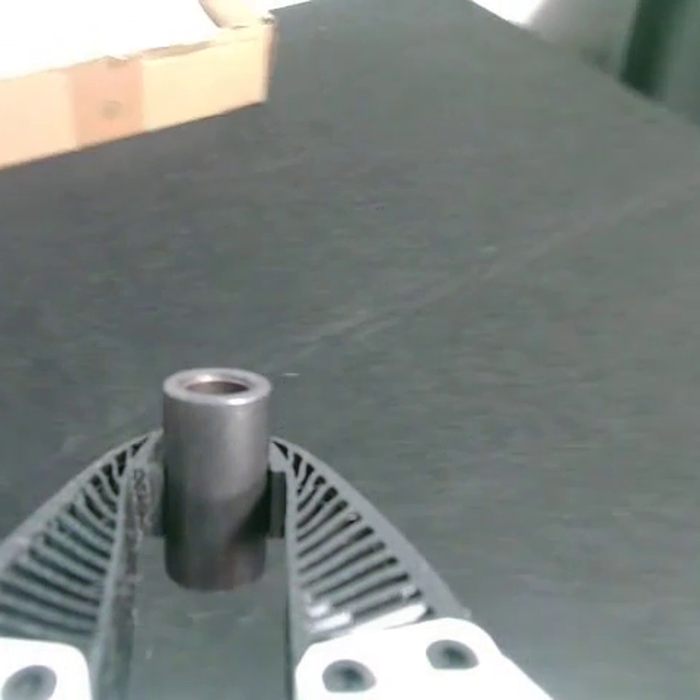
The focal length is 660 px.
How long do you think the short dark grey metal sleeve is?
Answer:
End to end, the short dark grey metal sleeve spans about 41 mm.
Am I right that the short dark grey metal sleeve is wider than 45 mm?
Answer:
No.
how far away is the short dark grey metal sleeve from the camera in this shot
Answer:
The short dark grey metal sleeve lies at roughly 114 mm from the camera.
